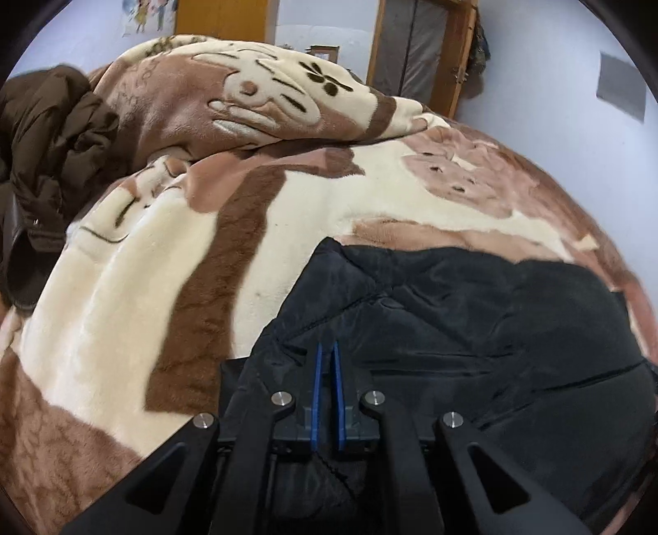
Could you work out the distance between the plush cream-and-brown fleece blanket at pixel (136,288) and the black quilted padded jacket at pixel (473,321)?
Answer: 27.3 cm
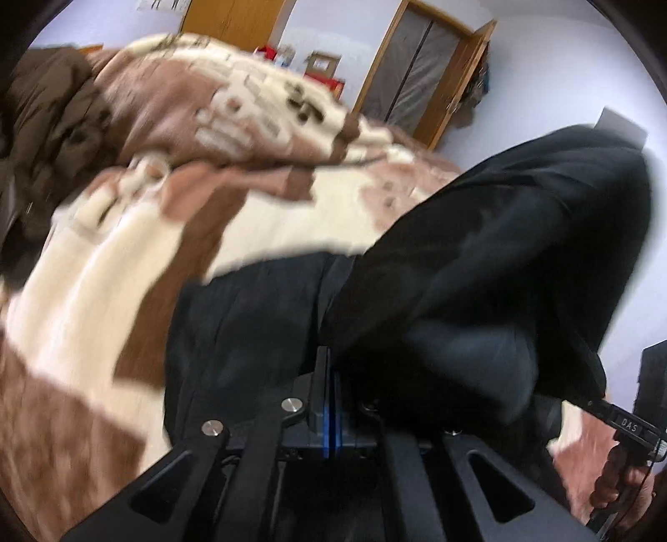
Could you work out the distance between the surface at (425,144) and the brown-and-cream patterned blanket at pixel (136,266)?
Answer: 247.6 cm
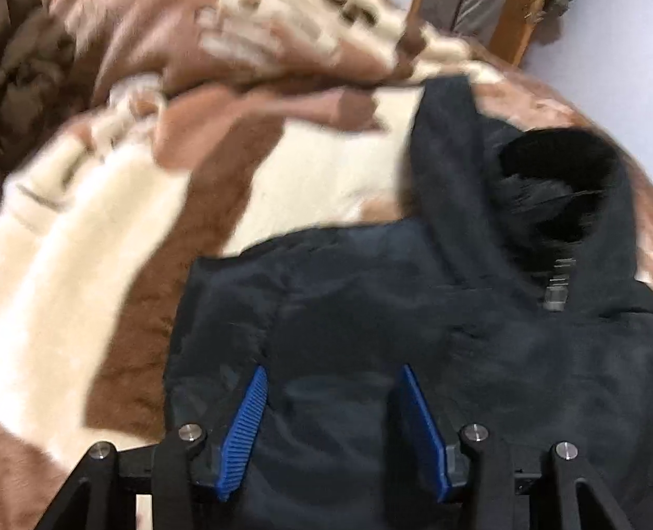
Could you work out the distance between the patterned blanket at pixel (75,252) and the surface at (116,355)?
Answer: 9.5 cm
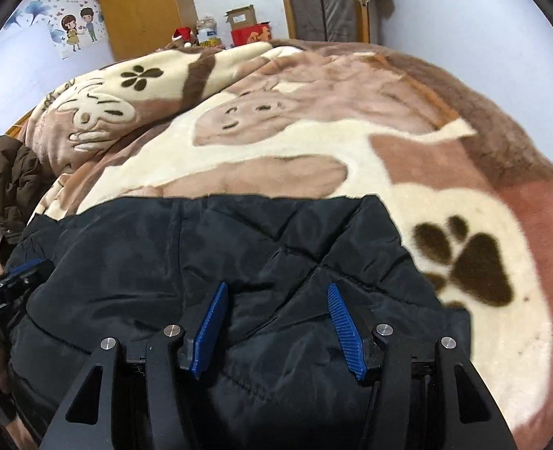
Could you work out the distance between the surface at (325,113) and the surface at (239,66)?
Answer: 38.0 cm
